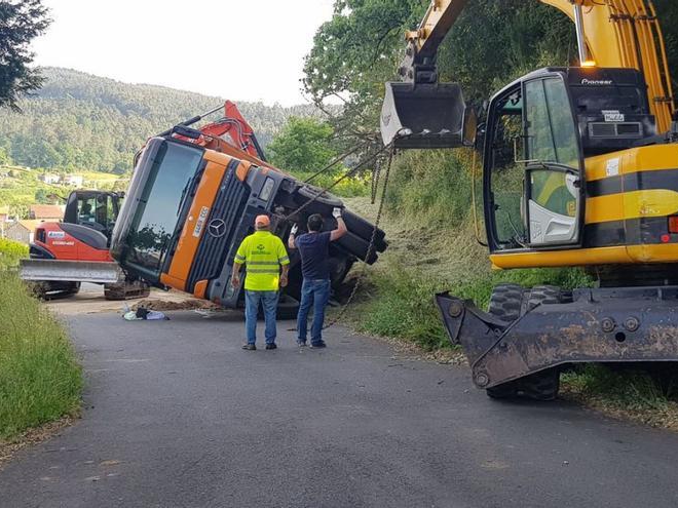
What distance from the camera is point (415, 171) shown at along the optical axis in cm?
1895

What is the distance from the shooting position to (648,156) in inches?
242

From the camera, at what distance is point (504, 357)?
6968 mm

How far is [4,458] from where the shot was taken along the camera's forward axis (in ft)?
19.6

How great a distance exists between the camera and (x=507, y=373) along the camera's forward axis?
274 inches

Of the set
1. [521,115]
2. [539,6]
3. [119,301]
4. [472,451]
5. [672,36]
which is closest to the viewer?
[472,451]

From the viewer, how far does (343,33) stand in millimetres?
21390

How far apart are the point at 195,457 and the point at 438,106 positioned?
225 inches

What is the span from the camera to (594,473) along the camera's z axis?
5.25m

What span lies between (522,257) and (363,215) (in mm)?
12193

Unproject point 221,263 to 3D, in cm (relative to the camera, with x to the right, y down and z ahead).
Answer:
(-189, 15, 1388)

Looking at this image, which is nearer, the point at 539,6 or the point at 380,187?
the point at 539,6

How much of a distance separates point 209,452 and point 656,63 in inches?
199

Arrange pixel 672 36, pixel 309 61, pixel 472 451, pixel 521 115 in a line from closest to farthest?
pixel 472 451
pixel 521 115
pixel 672 36
pixel 309 61

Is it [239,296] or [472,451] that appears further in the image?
[239,296]

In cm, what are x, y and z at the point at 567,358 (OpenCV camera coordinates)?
(175, 80, 660)

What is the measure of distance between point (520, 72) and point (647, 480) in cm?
1013

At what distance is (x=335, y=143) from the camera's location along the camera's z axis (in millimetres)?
25862

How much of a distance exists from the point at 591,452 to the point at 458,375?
3.06 metres

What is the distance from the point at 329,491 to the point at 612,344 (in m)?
2.60

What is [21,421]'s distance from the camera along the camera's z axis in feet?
21.7

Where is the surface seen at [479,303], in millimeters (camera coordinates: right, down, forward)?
(1751, 615, 10773)

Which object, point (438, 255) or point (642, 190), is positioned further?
point (438, 255)
